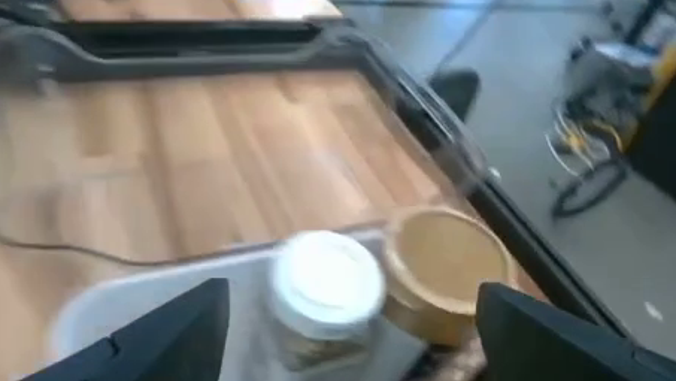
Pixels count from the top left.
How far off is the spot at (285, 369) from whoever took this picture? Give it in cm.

Close to 19.3 cm.

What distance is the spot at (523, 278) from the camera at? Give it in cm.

About 36.8 cm from the camera.

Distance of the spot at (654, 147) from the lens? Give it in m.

That's 2.074 m.

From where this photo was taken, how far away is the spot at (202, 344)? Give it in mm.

86 mm or so.

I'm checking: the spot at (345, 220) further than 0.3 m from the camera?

Yes.

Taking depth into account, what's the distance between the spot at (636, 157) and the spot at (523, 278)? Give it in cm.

The distance is about 210.9 cm.

